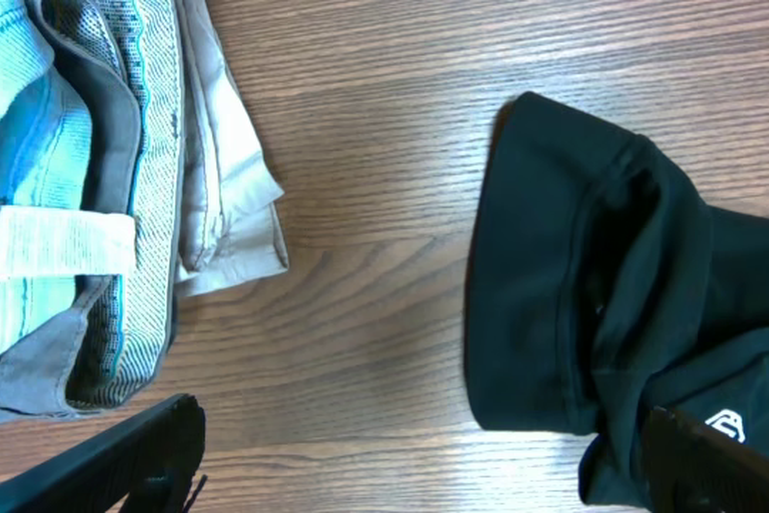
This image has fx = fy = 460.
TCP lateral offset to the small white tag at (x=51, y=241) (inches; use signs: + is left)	6
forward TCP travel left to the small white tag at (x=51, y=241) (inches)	4
